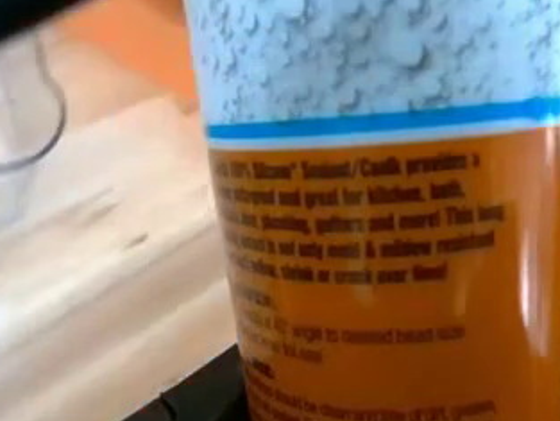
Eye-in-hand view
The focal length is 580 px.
Of pixel (88, 335) and pixel (339, 418), the more remote from the camera is pixel (88, 335).
Looking through the camera, pixel (360, 201) is about 60mm away.
Of pixel (426, 366) and pixel (108, 40), the one with the larger depth is pixel (108, 40).
The photo places pixel (281, 110) at a depth of 62mm.
Seen from the camera, pixel (228, 330) lies at a depth of 384mm.
